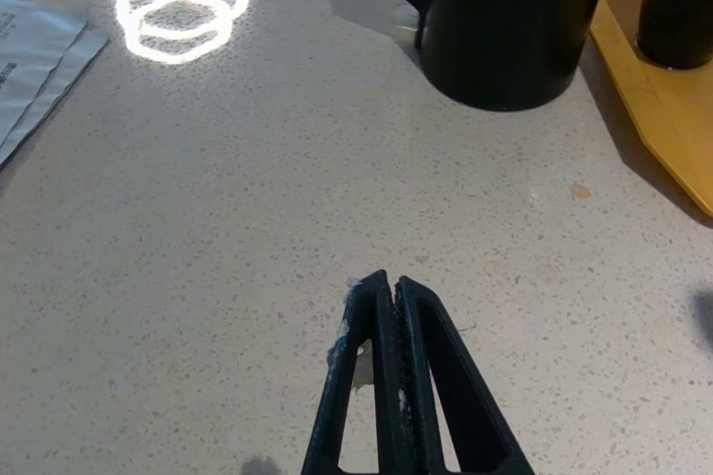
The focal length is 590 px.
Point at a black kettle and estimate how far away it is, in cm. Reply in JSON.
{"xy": [499, 40], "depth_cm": 42.2}
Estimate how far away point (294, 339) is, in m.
0.374
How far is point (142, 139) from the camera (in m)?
0.461
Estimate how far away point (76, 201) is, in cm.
43.0
